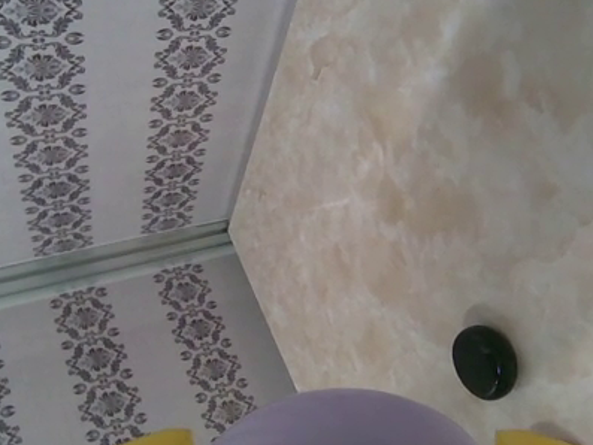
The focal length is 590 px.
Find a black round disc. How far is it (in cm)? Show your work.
Location: (483, 353)
Edges: (485, 326), (485, 399)
Apparent size = 399 - 326 = 73 px
Actual size ≈ 4.7 cm
Depth = focal length * actual size / apparent size = 590 * 4.7 / 73 = 38.0 cm
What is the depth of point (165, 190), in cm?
73.7
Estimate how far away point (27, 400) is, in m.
0.685
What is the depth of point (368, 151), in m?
0.467
